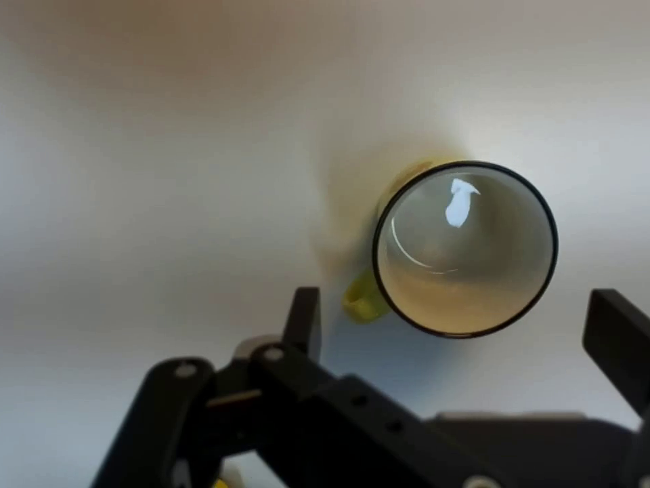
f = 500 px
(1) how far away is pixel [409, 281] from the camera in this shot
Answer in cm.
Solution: About 31.9 centimeters.
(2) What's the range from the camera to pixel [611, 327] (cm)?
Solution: Estimated at 13.8 centimeters.
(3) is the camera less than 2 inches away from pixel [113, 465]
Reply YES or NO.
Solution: NO.
